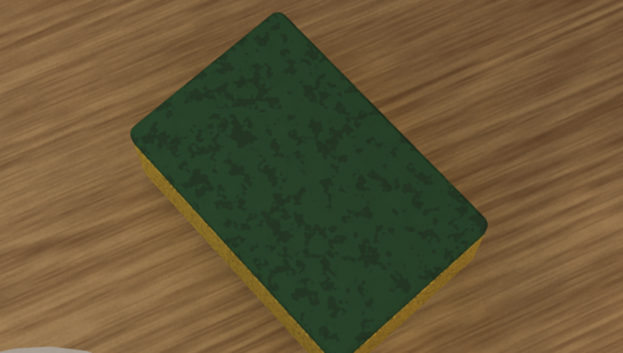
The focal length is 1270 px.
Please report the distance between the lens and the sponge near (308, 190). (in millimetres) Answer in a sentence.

From the viewpoint of this photo, the sponge near (308, 190) is 363 mm away.

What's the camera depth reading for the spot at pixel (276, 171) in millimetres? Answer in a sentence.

The camera depth at the spot at pixel (276, 171) is 364 mm.

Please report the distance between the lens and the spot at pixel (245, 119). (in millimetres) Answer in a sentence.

The spot at pixel (245, 119) appears at a camera distance of 370 mm.

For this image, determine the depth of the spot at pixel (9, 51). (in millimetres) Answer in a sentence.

Relative to the camera, the spot at pixel (9, 51) sits at a depth of 414 mm.

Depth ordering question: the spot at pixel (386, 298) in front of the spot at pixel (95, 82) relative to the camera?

yes

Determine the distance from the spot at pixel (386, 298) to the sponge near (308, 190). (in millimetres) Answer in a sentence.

Between the spot at pixel (386, 298) and the sponge near (308, 190), the distance is 38 mm.

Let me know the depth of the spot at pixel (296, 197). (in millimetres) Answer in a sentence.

Judging by eye, the spot at pixel (296, 197) is 362 mm from the camera.

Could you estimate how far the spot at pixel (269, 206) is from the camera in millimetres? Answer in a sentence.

Along the camera's viewing axis, the spot at pixel (269, 206) is 361 mm out.

